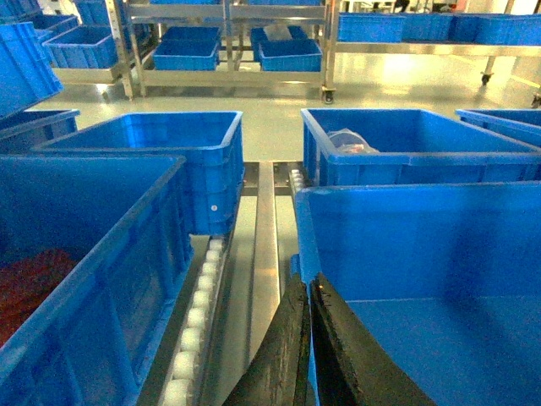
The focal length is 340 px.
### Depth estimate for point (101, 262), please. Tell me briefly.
Approximately 25.5 cm.

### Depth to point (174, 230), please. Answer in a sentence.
Its depth is about 46.5 cm.

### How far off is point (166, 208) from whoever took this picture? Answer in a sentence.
I'd say 43.2 cm.

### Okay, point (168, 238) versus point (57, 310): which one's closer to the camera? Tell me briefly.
Going with point (57, 310).

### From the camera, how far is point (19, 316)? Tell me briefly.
Estimated at 39.4 cm.

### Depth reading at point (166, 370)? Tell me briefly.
Close to 38.5 cm.

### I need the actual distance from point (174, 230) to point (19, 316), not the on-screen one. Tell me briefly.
roughly 20.1 cm

